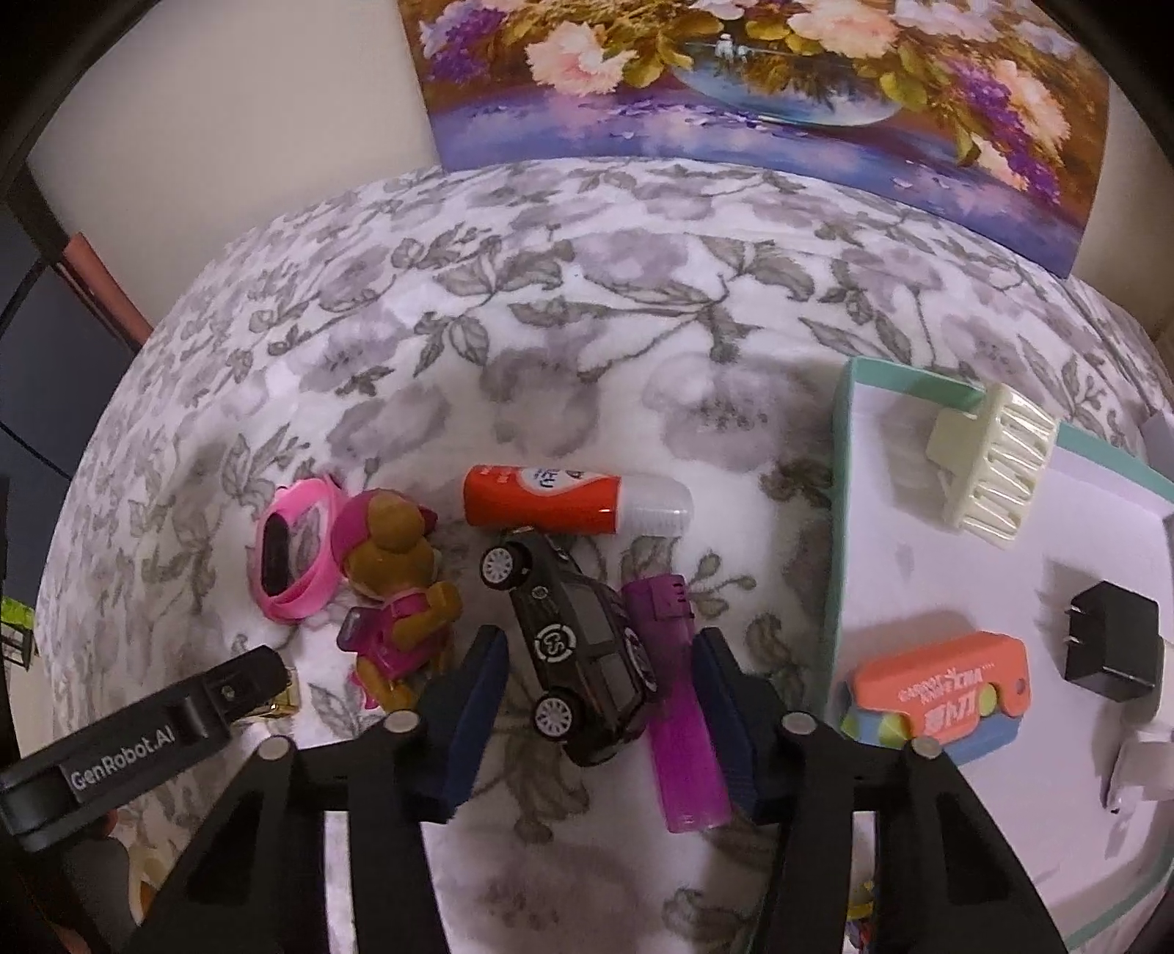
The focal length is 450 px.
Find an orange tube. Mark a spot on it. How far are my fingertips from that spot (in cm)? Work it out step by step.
Where the fingertips would meet: pixel (598, 641), depth: about 12.9 cm
Orange tube: pixel (557, 500), depth: about 14.1 cm
Ahead = object depth - fingertip depth = 14.1 - 12.9 = 1.2 cm
Right of the fingertips: about -1.3 cm
Down from the fingertips: about -4.2 cm
Straight-line distance = sqrt(ahead^2 + right^2 + down^2) = sqrt(1.2^2 + (-1.3)^2 + (-4.2)^2) = 4.6 cm
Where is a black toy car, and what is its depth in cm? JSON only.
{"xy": [580, 646], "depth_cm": 11.1}
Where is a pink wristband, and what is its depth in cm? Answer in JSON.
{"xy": [294, 556], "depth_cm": 17.4}
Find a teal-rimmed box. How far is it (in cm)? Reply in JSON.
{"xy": [839, 514], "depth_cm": 12.2}
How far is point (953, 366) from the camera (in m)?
0.16
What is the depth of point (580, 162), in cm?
28.4
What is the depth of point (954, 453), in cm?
13.3
